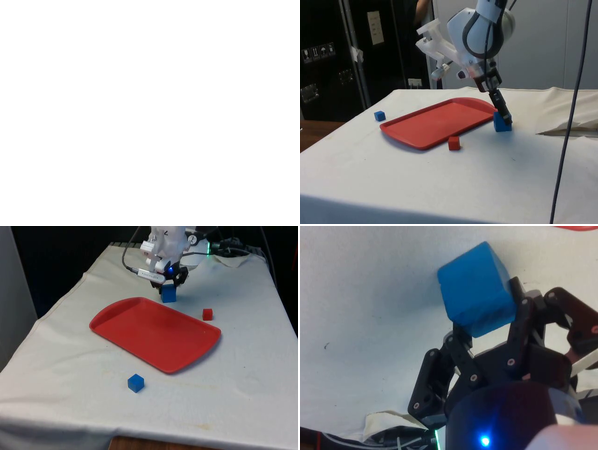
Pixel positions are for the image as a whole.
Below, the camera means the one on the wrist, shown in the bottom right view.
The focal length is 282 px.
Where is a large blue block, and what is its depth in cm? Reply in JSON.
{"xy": [479, 291], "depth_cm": 20.5}
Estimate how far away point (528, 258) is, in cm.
24.8
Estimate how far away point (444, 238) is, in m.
0.21
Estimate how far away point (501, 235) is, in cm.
22.1
